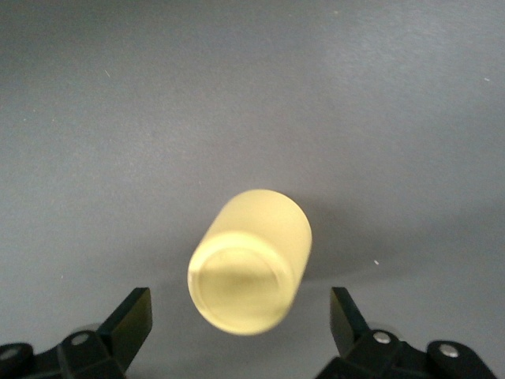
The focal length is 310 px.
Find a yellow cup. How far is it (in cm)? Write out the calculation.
Pixel: (248, 264)
Opposite edges: (204, 238), (298, 285)
Size in the image = √((298 − 204)² + (285 − 238)²) = 105 px
Actual size ≈ 5.5 cm
Distance = focal length × actual size ÷ size in the image = 310 × 5.5 ÷ 105 = 16.2 cm
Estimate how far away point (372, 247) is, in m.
0.227
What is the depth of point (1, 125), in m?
0.253
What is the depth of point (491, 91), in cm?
20.0
